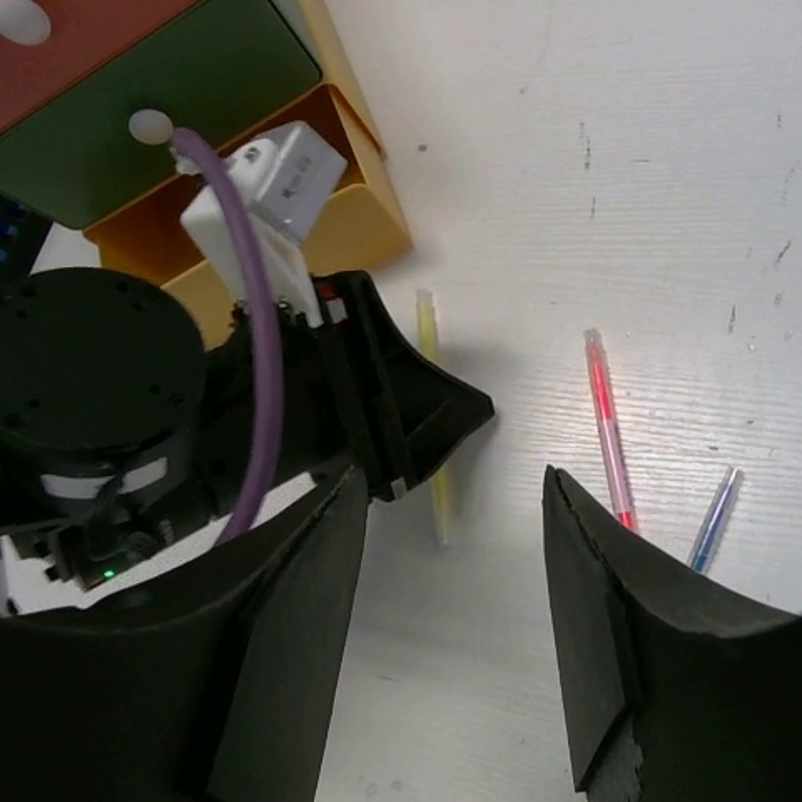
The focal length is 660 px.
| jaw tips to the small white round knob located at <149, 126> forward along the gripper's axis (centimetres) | 26 |
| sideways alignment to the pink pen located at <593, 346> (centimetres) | right: 7 |
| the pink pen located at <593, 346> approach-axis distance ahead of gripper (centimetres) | 17 |
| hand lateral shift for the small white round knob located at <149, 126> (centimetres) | left: 17 |
